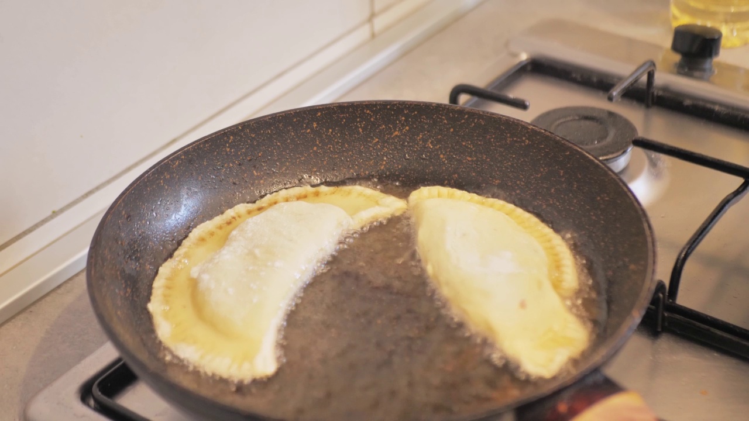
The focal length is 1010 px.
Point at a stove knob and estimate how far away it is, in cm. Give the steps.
Pixel: (696, 48)
Edge pixels: (696, 24), (696, 76)
Size in the image = 76 - 24 = 52 px
Actual size ≈ 3.5 cm
Distance from the camera = focal length · actual size / size in the image = 1010 · 3.5 / 52 = 68.0 cm
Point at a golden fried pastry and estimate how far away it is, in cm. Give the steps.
Pixel: (254, 273)
Edge pixels: (168, 348), (357, 186)
Size in the image = √((357 - 168)² + (348 - 186)²) = 249 px
Actual size ≈ 13.6 cm
Distance from the camera = focal length · actual size / size in the image = 1010 · 13.6 / 249 = 55.2 cm
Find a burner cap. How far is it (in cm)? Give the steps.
Pixel: (593, 132)
Edge pixels: (543, 113), (631, 148)
Size in the image = √((631 - 543)² + (148 - 113)²) = 95 px
Actual size ≈ 6.1 cm
Distance from the camera = focal length · actual size / size in the image = 1010 · 6.1 / 95 = 64.9 cm
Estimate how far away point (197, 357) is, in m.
0.514
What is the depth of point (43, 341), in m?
0.566
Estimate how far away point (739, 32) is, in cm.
77.7
